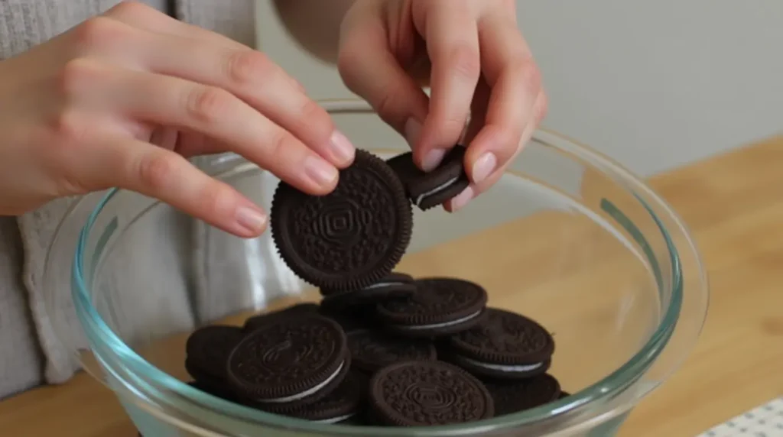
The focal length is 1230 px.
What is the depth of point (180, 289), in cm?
46.5
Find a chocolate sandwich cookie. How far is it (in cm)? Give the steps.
Position in the image: (345, 227)
Opposite edges: (281, 255), (407, 199)
Apparent span = √((407 - 281)² + (255 - 199)²) = 138 px
Physical span ≈ 4.5 cm
Distance = focal length · physical span / apparent span = 1230 · 4.5 / 138 = 40.1 cm
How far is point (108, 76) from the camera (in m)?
0.357
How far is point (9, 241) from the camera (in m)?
0.452
